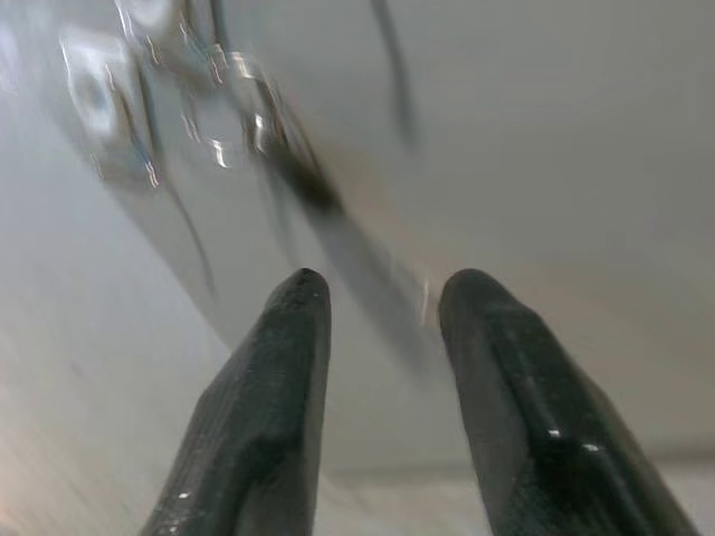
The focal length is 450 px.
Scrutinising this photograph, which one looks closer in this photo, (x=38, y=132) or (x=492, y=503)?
(x=492, y=503)

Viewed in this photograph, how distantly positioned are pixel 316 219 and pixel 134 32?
0.093m

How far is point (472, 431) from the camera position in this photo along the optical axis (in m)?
0.081

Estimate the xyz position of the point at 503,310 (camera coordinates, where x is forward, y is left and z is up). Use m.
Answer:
(0.076, -0.024, -0.008)

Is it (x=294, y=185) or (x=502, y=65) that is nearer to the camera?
(x=502, y=65)

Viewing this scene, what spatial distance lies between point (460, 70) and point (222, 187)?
100 mm

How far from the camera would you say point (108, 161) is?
0.210 m

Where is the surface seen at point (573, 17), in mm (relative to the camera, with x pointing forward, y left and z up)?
(84, -40, 46)

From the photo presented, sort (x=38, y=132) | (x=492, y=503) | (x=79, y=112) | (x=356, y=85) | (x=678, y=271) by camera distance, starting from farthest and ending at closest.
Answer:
(x=38, y=132) > (x=79, y=112) > (x=356, y=85) > (x=678, y=271) > (x=492, y=503)

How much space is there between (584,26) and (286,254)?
0.112 metres

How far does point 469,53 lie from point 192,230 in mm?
140

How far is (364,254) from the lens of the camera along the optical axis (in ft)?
0.468

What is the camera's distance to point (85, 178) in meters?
0.232

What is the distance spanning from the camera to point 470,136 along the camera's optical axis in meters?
0.106

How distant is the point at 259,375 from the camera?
62 mm

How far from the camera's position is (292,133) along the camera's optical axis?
13.7 centimetres

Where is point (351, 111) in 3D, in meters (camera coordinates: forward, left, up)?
(0.123, 0.002, 0.041)

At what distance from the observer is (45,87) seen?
0.213m

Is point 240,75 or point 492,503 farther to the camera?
point 240,75

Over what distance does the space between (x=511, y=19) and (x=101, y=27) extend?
15.2cm

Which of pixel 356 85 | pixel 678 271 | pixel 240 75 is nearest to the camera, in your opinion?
pixel 678 271

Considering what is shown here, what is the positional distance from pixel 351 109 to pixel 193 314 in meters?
0.150

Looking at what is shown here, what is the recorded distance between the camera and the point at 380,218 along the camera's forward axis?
0.133 m
